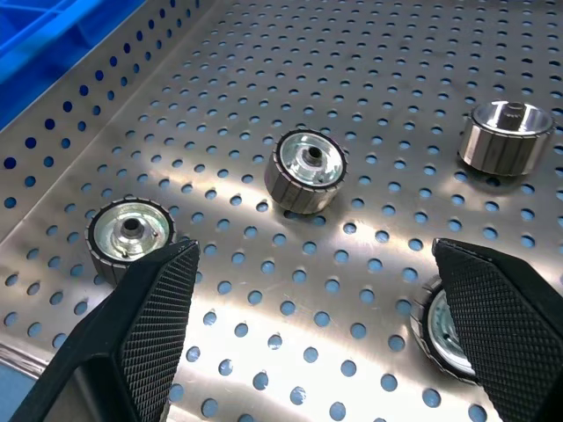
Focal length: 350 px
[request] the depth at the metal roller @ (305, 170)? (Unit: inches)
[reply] Approximately 7 inches
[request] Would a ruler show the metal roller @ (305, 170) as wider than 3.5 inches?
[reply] No
